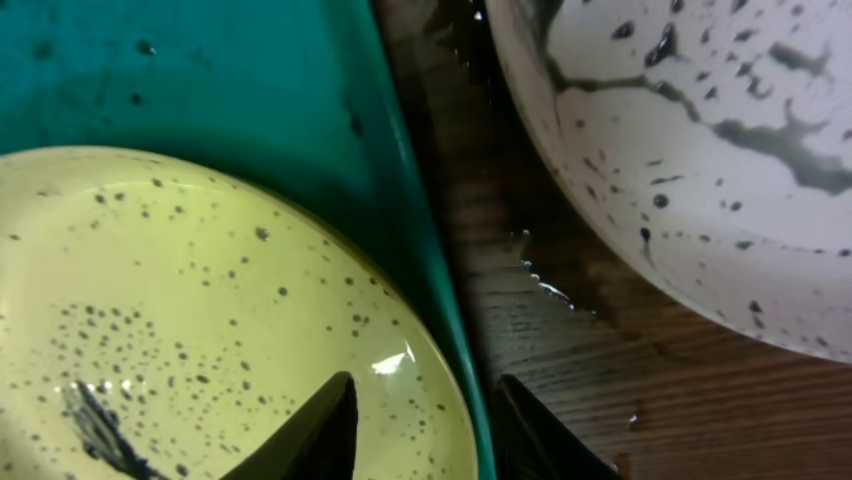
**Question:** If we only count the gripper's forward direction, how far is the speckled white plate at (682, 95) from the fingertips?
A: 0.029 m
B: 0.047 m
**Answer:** A: 0.029 m

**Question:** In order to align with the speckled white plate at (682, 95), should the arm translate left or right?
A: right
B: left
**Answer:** A: right

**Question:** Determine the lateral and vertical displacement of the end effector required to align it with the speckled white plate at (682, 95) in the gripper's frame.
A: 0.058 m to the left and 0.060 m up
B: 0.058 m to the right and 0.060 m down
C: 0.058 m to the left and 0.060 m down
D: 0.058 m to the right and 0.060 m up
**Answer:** D: 0.058 m to the right and 0.060 m up

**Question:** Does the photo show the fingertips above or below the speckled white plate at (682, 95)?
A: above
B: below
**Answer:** B: below

